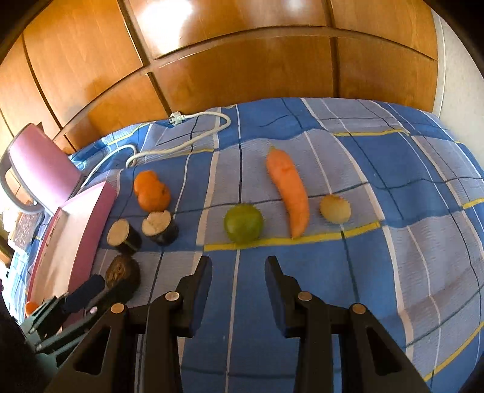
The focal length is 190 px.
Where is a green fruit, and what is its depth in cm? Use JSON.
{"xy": [242, 221], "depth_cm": 14.8}
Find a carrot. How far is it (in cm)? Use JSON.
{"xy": [281, 168], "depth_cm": 17.6}
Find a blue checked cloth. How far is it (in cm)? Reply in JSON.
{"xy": [397, 223], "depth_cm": 12.9}
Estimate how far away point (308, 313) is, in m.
0.06
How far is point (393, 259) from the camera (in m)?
0.11
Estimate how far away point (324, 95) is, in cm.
32.5
